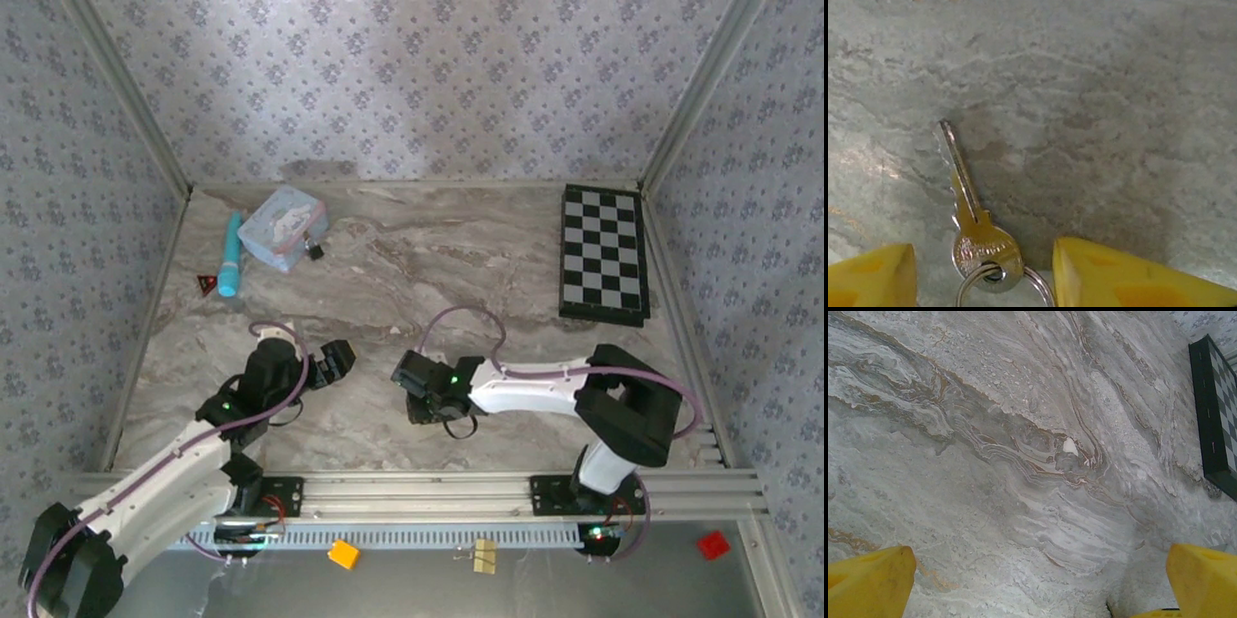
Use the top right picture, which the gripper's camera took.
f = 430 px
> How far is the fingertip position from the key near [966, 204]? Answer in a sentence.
The key near [966, 204] is 1.3 centimeters away.
